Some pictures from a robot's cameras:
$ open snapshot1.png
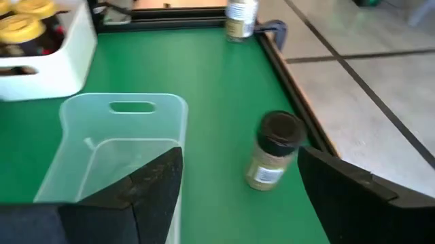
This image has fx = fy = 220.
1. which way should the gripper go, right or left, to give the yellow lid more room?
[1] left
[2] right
2
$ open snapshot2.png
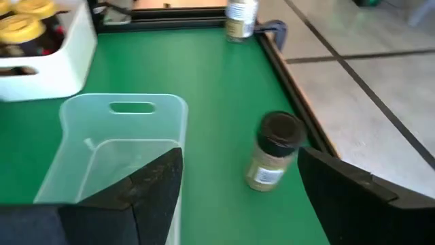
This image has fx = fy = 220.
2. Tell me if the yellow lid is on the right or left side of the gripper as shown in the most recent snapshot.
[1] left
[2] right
1
